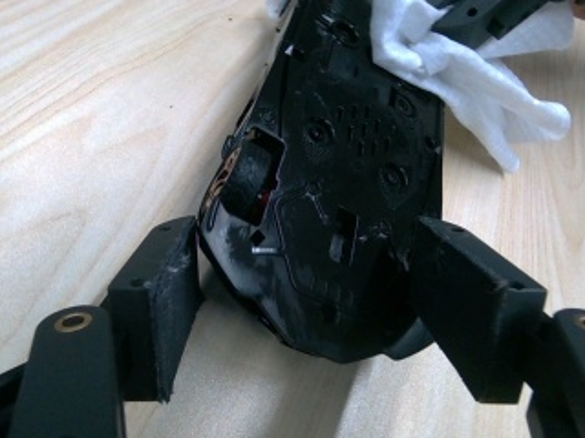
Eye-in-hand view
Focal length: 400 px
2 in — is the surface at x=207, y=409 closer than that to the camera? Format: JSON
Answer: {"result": false}
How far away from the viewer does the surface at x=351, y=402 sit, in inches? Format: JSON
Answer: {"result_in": 4.3}
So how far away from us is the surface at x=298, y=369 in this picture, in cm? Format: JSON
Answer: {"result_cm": 11.0}
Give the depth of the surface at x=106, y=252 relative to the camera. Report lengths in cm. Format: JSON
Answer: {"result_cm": 10.9}
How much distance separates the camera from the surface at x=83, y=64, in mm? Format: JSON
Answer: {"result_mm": 141}
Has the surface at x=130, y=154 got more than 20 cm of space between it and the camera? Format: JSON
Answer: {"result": false}
